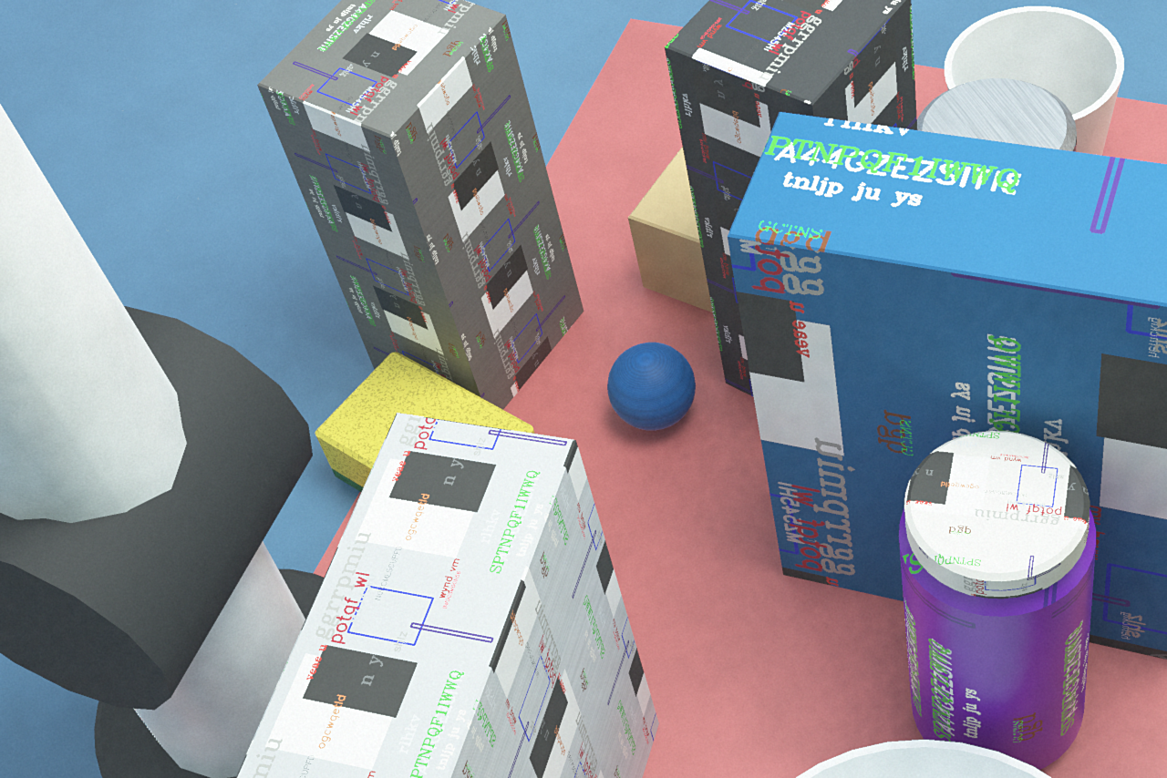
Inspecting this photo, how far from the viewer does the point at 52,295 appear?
56.7cm

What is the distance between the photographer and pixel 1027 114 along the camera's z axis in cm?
78.7

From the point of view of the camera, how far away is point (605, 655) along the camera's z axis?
695 mm

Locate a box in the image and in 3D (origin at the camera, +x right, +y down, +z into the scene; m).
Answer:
(428, 187), at (-0.063, -0.082, 0.778)

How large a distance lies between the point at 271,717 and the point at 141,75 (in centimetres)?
60.1

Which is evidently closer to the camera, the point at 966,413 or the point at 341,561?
the point at 341,561

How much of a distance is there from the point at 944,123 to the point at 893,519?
0.168m

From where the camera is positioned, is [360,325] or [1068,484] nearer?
[1068,484]

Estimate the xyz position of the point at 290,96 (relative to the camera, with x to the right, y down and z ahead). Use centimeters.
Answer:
(-11.7, -11.7, 76.9)

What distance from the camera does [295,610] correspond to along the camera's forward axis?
0.752m

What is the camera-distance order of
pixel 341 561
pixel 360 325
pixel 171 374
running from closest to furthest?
pixel 341 561
pixel 171 374
pixel 360 325

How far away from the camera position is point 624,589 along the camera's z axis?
32.45 inches

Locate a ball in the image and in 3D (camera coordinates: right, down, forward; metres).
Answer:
(651, 386), at (0.030, -0.001, 0.844)

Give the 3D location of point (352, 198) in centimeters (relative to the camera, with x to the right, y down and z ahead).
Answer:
(-9.7, -8.0, 80.2)

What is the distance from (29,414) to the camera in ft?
1.911

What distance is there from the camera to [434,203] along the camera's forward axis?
2.578ft

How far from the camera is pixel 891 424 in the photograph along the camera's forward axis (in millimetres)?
700

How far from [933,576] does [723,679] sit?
0.536 feet

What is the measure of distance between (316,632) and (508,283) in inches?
11.44
